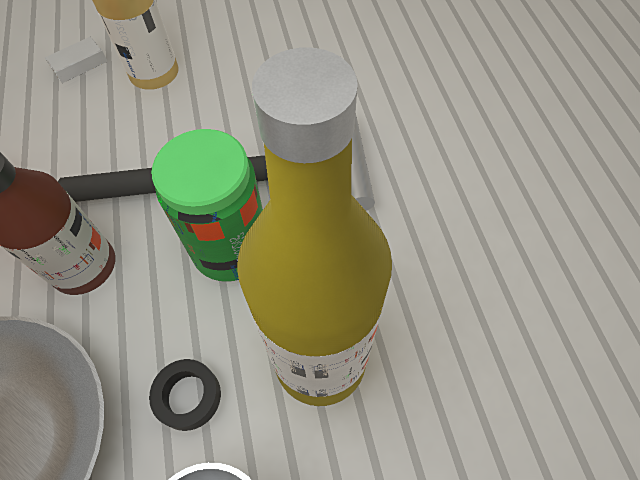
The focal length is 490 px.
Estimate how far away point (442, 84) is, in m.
0.548
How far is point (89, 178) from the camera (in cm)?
46.2
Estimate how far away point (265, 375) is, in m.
0.398
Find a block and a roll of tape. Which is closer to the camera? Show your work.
Block: pixel (76, 59), depth ~ 55.0 cm
Roll of tape: pixel (167, 385), depth ~ 38.3 cm
Comparison: 38.3 < 55.0
Closer to the camera: roll of tape
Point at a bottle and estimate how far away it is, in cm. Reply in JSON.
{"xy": [312, 231], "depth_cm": 18.2}
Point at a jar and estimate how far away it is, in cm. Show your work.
Pixel: (208, 197)
Endpoints: (173, 226), (256, 181)
Apparent size = sqrt((256 - 173)**2 + (226 - 181)**2) = 94 px
Real size ~ 6.9 cm
Distance = focal length * real size / apparent size = 490 * 6.9 / 94 = 36.0 cm
